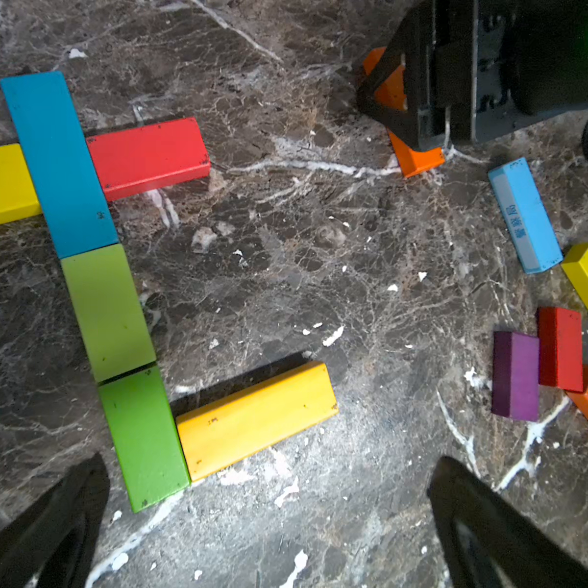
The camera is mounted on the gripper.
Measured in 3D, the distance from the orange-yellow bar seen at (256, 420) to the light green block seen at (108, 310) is 9.5 centimeters.
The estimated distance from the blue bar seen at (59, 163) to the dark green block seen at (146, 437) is 13.6 centimeters.
